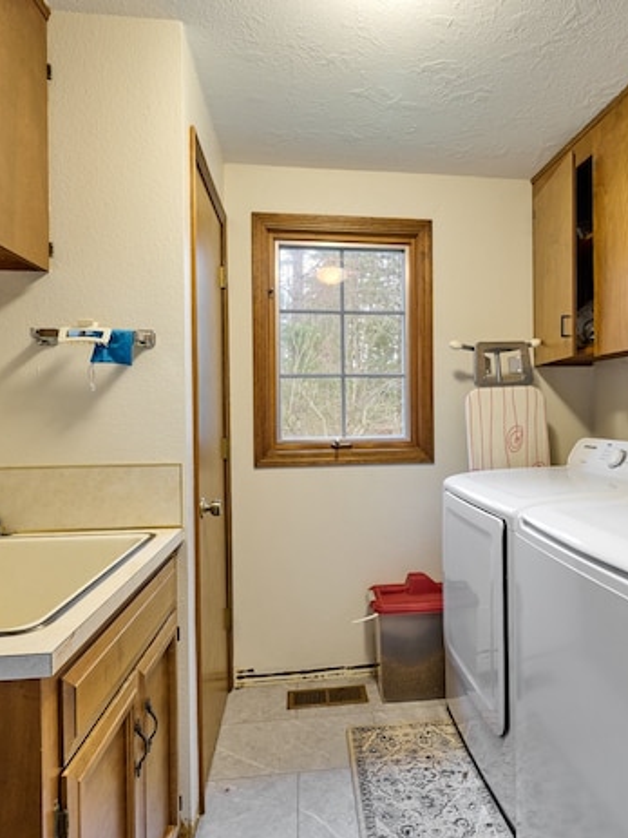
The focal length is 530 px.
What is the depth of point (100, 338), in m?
1.456
